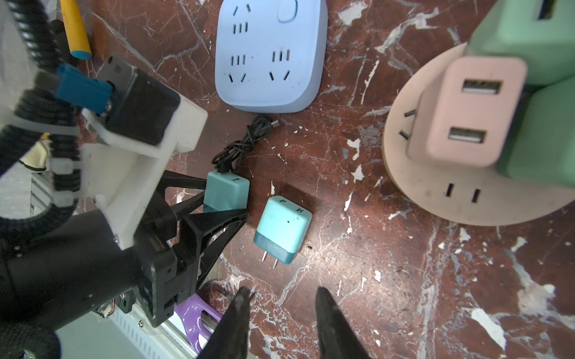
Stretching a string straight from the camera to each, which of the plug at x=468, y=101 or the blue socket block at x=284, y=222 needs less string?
the plug

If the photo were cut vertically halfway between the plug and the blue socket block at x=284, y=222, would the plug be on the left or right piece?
right

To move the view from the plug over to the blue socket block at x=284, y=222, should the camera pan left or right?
left

